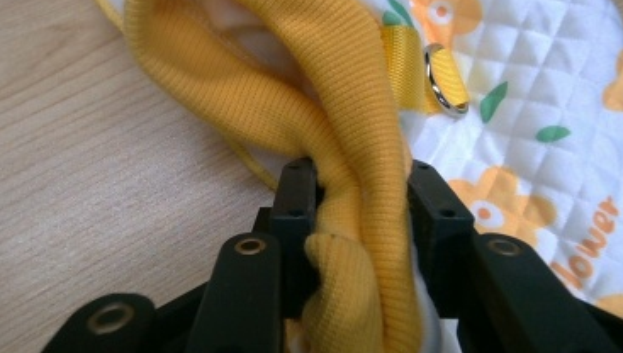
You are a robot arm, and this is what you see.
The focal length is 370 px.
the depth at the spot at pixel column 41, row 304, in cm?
9.7 centimetres

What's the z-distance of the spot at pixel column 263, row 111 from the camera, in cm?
8.6 centimetres

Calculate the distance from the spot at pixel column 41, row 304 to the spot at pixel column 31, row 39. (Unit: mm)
82 millimetres

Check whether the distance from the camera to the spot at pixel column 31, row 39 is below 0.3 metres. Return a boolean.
True

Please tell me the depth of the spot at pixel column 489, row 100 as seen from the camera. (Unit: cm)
11.7 centimetres

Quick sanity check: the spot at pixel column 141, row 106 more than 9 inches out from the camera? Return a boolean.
False

